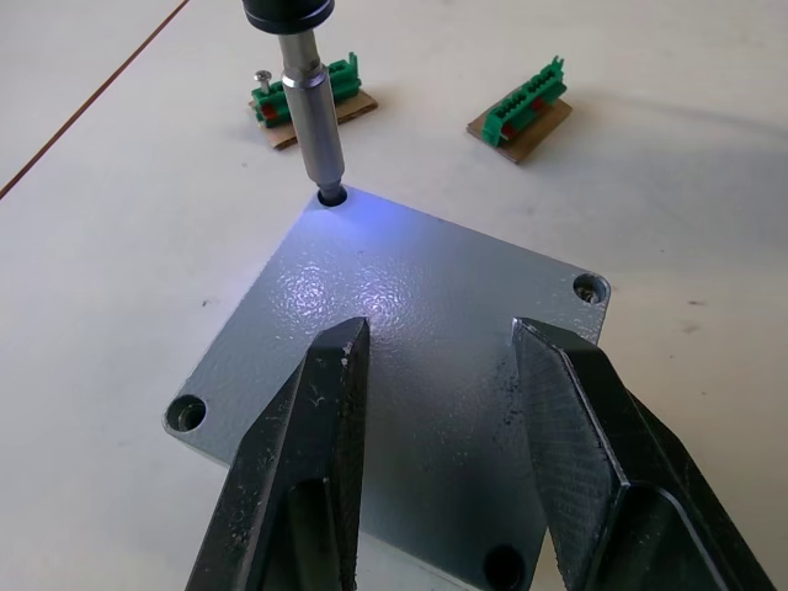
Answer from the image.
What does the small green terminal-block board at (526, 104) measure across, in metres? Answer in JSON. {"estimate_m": 0.014}
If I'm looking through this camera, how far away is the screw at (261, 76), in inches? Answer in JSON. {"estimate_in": 7.7}
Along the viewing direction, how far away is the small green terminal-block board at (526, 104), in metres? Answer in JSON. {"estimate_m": 0.198}
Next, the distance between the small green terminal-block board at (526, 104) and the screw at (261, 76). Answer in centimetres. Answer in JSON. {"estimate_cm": 10.9}
